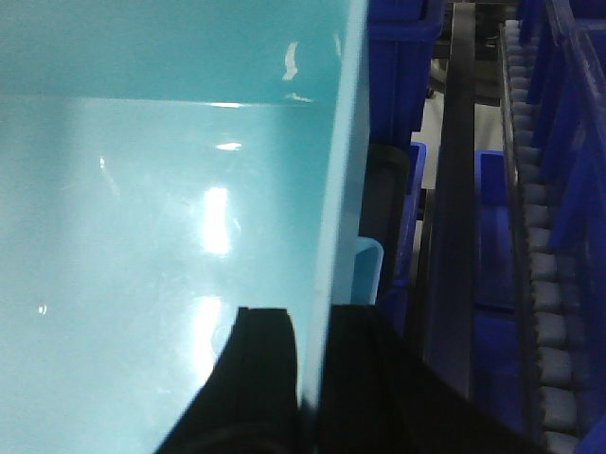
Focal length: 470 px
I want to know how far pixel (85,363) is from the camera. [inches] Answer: Roughly 8.2 inches.
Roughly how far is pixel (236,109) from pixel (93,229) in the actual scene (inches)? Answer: Roughly 3.6 inches.
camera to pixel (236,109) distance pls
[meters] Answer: Roughly 0.235 meters.
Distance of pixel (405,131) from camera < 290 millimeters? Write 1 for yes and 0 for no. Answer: 0
